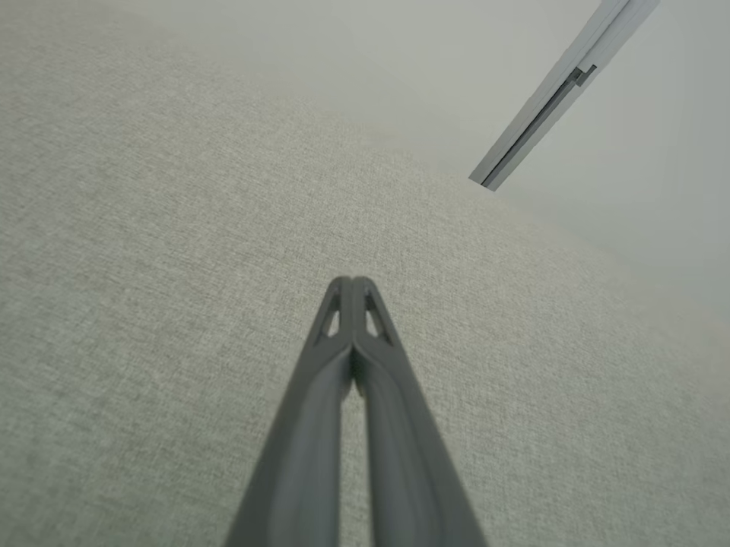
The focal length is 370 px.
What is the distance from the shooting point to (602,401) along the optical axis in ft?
0.77

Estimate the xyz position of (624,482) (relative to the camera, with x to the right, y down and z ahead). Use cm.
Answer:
(14.3, 11.5, 20.2)

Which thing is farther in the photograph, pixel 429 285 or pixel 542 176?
pixel 542 176

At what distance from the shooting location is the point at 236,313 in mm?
168

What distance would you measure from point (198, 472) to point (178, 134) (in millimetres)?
198

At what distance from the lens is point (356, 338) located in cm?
8.2

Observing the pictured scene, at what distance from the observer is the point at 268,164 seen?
9.83 inches

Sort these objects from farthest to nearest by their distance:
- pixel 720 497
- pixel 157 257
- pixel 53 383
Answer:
pixel 720 497 > pixel 157 257 > pixel 53 383

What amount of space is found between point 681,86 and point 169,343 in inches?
30.98

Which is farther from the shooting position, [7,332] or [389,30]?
[389,30]

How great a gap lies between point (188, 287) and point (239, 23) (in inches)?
23.94

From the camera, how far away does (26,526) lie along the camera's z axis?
0.335ft

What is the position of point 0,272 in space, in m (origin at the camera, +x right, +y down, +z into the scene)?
(-0.141, 0.000, 0.138)

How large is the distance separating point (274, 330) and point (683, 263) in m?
0.92

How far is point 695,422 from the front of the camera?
26.6 cm

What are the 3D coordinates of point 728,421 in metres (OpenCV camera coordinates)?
(0.294, 0.120, 0.290)

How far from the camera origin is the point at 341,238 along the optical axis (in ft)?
0.75

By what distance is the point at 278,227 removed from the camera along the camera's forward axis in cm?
21.3

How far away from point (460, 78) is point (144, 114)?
0.52 metres

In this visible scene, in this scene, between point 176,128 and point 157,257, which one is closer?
point 157,257

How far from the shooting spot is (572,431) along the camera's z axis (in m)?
0.21

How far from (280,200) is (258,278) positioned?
66mm

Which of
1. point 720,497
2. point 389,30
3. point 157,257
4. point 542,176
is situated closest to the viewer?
point 157,257
